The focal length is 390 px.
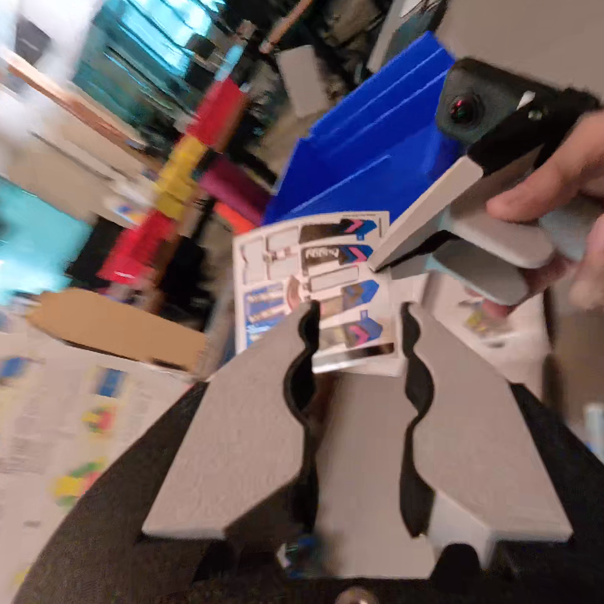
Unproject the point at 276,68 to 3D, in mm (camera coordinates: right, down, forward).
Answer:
(-224, -2837, 5301)

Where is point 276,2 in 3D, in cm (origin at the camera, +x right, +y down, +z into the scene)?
(-11.7, -203.9, 302.1)

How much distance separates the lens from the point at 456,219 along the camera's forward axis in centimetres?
16.6

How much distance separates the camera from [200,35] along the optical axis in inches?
219.97

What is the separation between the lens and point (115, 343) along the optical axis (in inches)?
18.91

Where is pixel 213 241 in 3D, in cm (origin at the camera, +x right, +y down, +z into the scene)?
(-92.1, -62.8, 467.5)

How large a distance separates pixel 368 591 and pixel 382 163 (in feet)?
1.408

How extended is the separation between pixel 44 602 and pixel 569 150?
0.212 metres

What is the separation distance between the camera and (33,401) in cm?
44.7

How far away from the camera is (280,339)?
0.370 feet

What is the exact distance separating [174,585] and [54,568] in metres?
0.019

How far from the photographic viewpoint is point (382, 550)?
29.7 cm

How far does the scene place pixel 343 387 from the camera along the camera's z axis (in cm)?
44.5

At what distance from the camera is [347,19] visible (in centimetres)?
451.2

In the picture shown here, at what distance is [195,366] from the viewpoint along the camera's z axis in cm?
43.5
